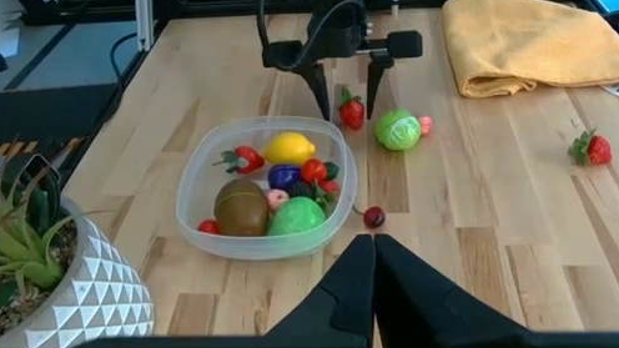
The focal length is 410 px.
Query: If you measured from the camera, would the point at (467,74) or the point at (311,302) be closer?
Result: The point at (311,302)
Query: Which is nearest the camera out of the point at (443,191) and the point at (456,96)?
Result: The point at (443,191)
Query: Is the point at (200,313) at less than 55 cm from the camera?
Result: Yes
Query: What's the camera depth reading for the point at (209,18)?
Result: About 74.8 cm
